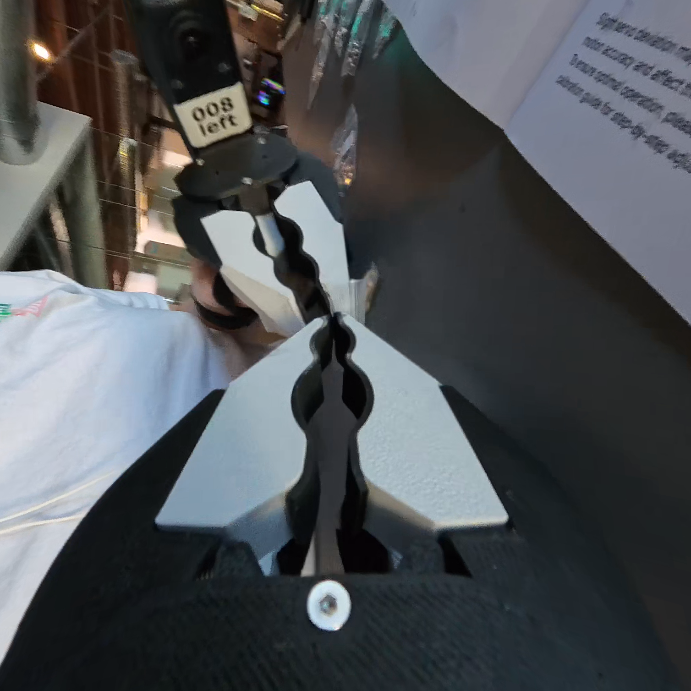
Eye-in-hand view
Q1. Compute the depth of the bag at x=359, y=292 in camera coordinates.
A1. about 17.7 cm

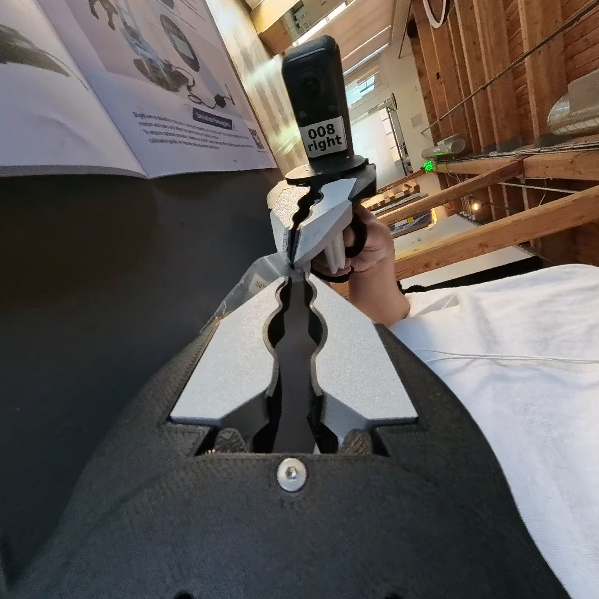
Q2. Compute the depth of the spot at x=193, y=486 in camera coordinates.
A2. about 4.9 cm

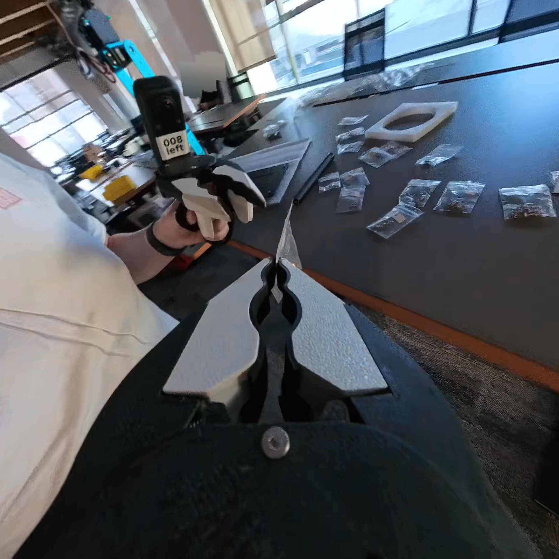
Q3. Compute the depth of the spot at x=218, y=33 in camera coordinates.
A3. about 396.7 cm

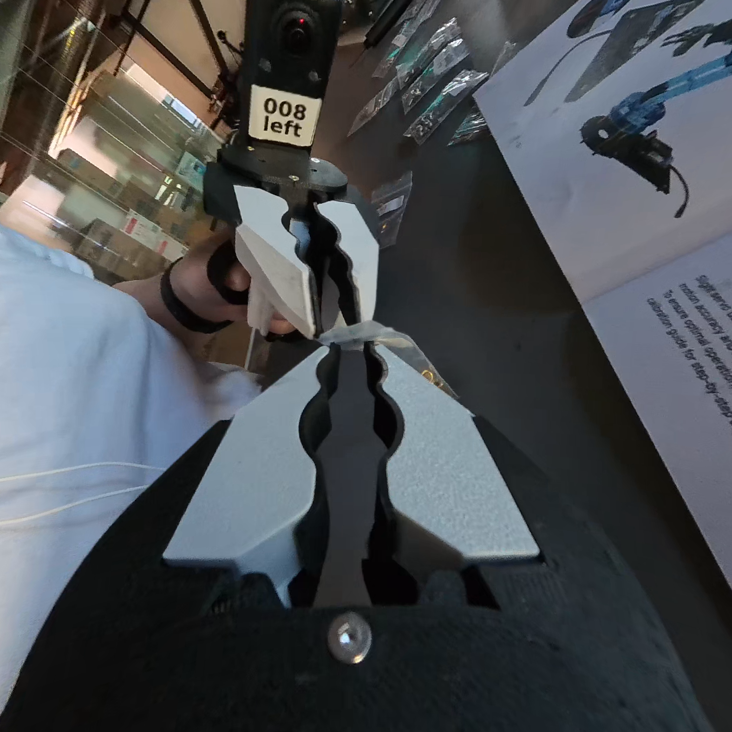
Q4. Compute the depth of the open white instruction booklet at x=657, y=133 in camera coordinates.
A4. about 13.8 cm

